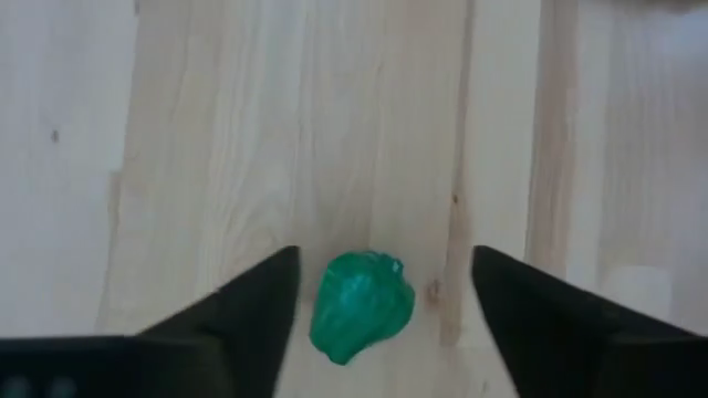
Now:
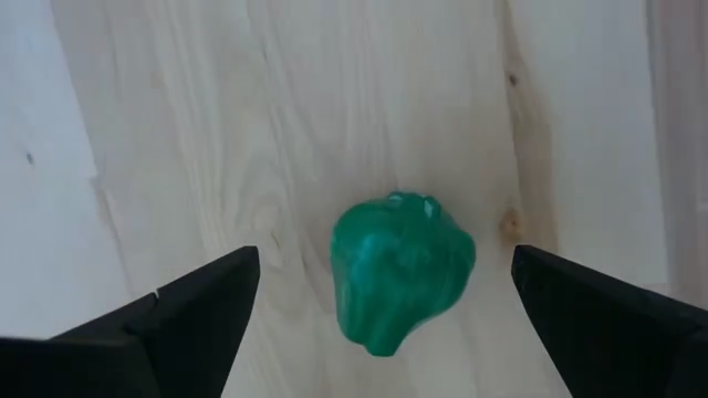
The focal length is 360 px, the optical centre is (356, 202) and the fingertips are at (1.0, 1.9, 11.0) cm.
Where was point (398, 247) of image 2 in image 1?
[377, 286]
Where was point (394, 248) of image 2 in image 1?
[374, 286]
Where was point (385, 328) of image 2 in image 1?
[350, 343]
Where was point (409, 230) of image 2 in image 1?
[384, 277]
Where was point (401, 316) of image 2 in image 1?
[364, 335]
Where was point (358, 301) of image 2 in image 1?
[338, 320]
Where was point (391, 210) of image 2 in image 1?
[372, 262]
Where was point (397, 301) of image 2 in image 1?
[367, 324]
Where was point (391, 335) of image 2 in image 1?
[351, 348]
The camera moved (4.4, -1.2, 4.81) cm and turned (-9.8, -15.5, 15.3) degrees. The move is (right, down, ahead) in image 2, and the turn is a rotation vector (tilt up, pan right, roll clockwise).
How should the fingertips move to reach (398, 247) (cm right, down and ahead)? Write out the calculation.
Match in image 1: (377, 286)
Lens distortion: small
Without the rotation = (377, 286) rotated by (9.8, 15.5, -15.3) degrees = (491, 204)
Shift in x = 491 - 398 = 93 px
Pixels from centre = 491 - 356 = 135 px
Depth = (focal length · move right - pixels from centre · move ahead) / shift = (360 · 4.4 - 135 · 4.81) / 93 = (1584 - 649.35) / 93 = 934.65 / 93 = 10.0 cm
Right of the camera = (x - centre x) · depth / focal length = (398 - 356) · 10.0 / 360 = 1.2 cm
Down from the camera = (y - centre y) · depth / focal length = (247 - 202) · 10.0 / 360 = 1.2 cm
Offset = (right, down, depth) - fingertips = (1.2, 1.2, 10.0) - (1.0, 1.9, 11.0) = (0.2, -0.7, -1.0) cm
Between the fingers? yes
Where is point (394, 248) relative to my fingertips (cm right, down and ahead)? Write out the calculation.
Match in image 1: (374, 286)
Lens distortion: small
Without the rotation = (374, 286) rotated by (9.8, 15.5, -15.3) degrees = (487, 205)
Shift in x = 487 - 394 = 93 px
Pixels from centre = 487 - 356 = 131 px
Depth = (focal length · move right - pixels from centre · move ahead) / shift = (360 · 4.4 - 131 · 4.81) / 93 = (1584 - 630.11) / 93 = 953.89 / 93 = 10.3 cm
Right of the camera = (x - centre x) · depth / focal length = (394 - 356) · 10.3 / 360 = 1.1 cm
Down from the camera = (y - centre y) · depth / focal length = (248 - 202) · 10.3 / 360 = 1.3 cm
Offset = (right, down, depth) - fingertips = (1.1, 1.3, 10.3) - (1.0, 1.9, 11.0) = (0.1, -0.6, -0.7) cm
Between the fingers? yes
